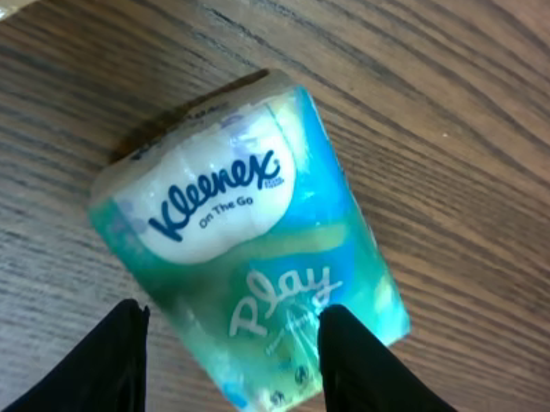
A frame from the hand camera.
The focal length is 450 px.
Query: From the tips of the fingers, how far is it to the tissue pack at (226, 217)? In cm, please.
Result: 2.5
